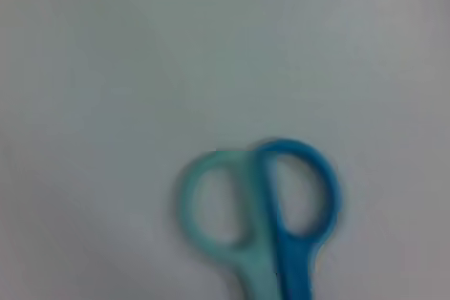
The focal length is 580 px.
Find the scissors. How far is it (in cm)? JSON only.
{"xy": [272, 258], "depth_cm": 18.8}
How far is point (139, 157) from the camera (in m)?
0.186
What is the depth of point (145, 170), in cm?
18.5
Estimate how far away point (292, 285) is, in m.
0.186
